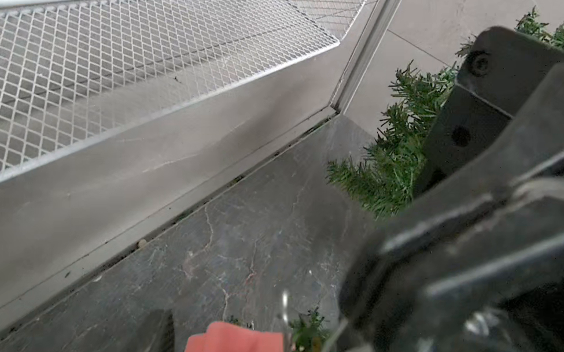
### Checking: how far is the spot at pixel 515,3 from my camera right now in millimeters? Use a full sentence.
Measured from the camera, the spot at pixel 515,3 is 652 millimetres away.

### Checking: how far is the spot at pixel 75,333 from my camera right now in millimeters? Use a full sentence.
Measured from the camera, the spot at pixel 75,333 is 396 millimetres away.

### Checking: how far is the spot at pixel 114,250 from my camera right now in millimeters? Use a full sentence.
Measured from the camera, the spot at pixel 114,250 is 467 millimetres away.

### Checking: how far is the spot at pixel 543,156 from my camera right now in millimeters? Use a full sentence.
Measured from the camera, the spot at pixel 543,156 is 70 millimetres away.

### Checking: how far is the spot at pixel 83,278 from my camera right now in millimeters? Use a full sentence.
Measured from the camera, the spot at pixel 83,278 is 433 millimetres away.

### Checking: how far is the spot at pixel 411,48 from my camera right now in millimeters? Use a full sentence.
Measured from the camera, the spot at pixel 411,48 is 773 millimetres away.

### Checking: how far is the spot at pixel 411,48 from the spot at pixel 543,156 in millimeters? Use a full sentence.
Taking depth into account, the spot at pixel 411,48 and the spot at pixel 543,156 are 773 millimetres apart.

### What's the camera's distance to the spot at pixel 19,332 in millimeters? Use a full sentence.
The spot at pixel 19,332 lies at roughly 378 millimetres from the camera.

